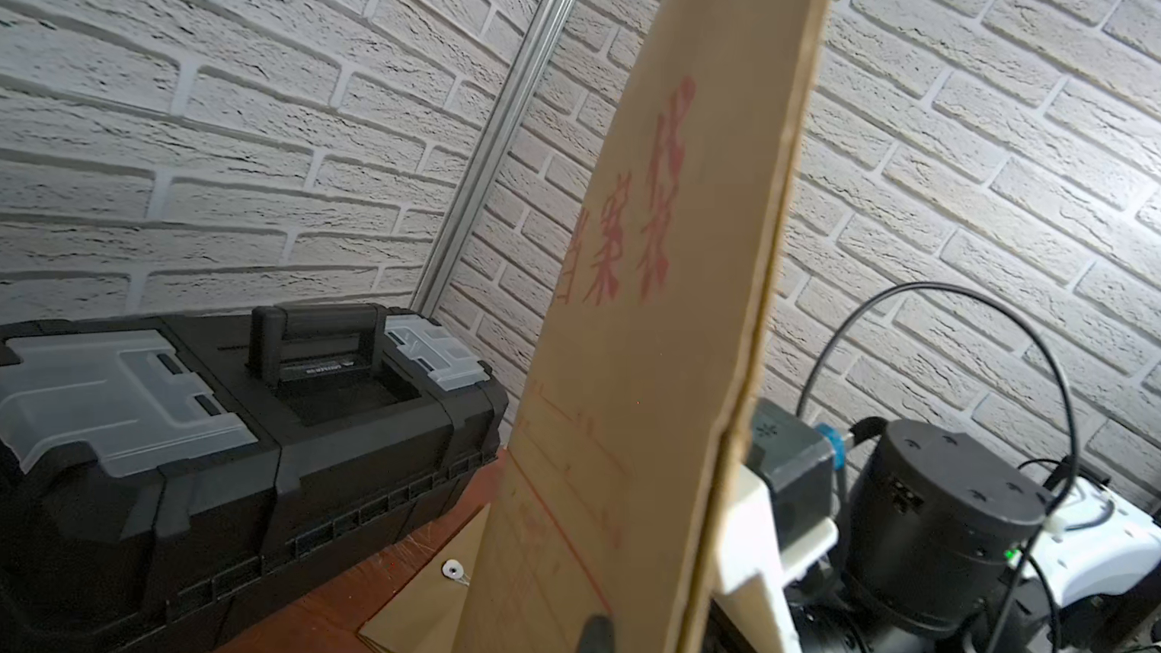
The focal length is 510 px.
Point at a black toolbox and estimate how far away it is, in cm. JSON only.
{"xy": [151, 472], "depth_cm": 29.8}
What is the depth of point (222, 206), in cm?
50.7
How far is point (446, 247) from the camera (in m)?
0.844
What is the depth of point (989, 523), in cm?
19.3
